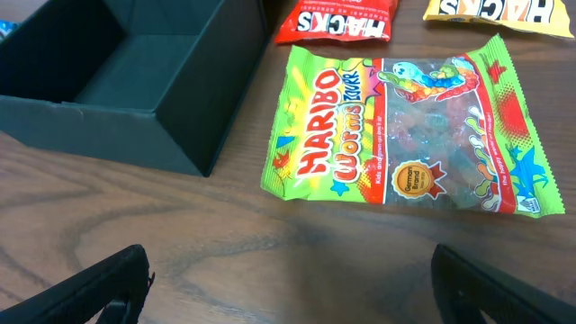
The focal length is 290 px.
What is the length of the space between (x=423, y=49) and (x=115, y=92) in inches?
12.53

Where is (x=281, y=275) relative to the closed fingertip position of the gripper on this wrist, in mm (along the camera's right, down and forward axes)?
(-2, 40, 93)

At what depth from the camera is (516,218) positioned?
7.18 inches

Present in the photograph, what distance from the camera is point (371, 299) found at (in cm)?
17.2

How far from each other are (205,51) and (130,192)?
0.429 feet

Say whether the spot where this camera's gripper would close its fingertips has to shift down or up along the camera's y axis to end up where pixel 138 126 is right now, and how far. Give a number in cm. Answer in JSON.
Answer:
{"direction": "up", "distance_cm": 5.7}

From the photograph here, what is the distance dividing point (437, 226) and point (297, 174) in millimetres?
98

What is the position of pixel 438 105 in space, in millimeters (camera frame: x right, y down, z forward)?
(113, -40, 214)

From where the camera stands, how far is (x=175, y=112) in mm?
191

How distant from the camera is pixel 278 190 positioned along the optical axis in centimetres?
20.4

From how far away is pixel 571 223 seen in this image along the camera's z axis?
0.577 feet

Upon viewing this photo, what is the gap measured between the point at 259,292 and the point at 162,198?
0.110 metres

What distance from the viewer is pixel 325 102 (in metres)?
0.235

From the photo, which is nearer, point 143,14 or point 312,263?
point 312,263

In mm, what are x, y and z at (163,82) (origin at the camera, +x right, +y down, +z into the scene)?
(-130, -83, 309)

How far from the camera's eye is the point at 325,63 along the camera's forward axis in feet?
0.855

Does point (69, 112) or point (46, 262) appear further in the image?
point (46, 262)

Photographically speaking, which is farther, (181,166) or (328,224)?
(181,166)

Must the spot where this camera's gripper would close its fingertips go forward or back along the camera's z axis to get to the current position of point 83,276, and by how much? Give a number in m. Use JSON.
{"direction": "back", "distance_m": 0.023}

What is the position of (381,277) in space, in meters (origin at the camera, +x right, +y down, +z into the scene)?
(0.059, 0.072, 0.178)

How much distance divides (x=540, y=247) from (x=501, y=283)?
0.479 feet

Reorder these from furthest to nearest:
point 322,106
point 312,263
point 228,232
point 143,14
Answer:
point 143,14
point 322,106
point 228,232
point 312,263

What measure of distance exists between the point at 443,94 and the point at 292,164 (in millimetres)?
125

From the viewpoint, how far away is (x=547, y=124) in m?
0.213

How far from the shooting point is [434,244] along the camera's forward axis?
0.599 feet

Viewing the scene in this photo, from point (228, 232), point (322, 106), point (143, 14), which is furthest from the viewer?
point (143, 14)

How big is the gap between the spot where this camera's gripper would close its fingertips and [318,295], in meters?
0.099
